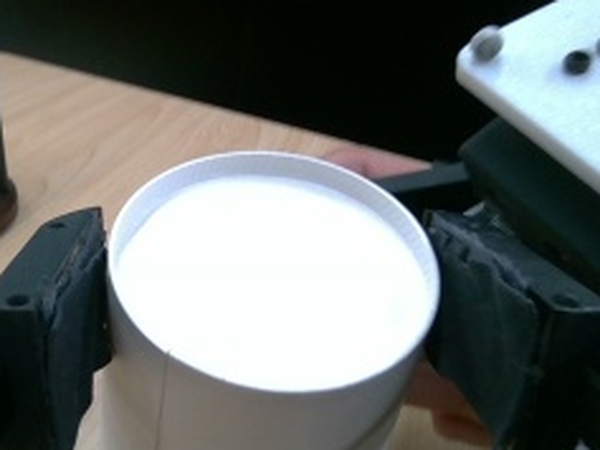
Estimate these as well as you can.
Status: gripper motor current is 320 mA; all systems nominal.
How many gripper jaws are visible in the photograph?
Two gripper jaws are visible.

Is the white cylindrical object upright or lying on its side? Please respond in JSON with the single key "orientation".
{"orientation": "upright"}

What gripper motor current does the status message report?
The status message reports a gripper motor current of 320 mA.

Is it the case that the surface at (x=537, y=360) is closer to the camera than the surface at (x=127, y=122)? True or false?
true

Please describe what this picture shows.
The picture shows a white, round, cup-like object positioned between dark gripping pads above a light wooden surface, with part of a hand visible behind it.

